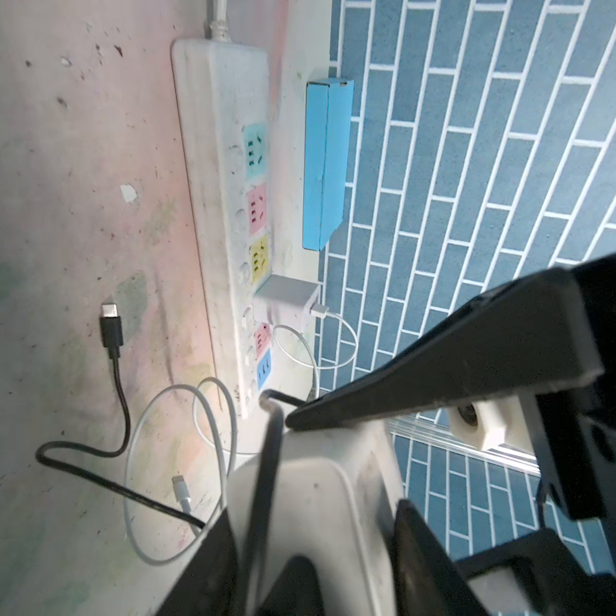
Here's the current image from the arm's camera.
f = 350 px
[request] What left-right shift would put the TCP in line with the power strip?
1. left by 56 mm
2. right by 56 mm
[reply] 1.
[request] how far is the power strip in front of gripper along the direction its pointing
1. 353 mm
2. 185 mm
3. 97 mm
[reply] 2.
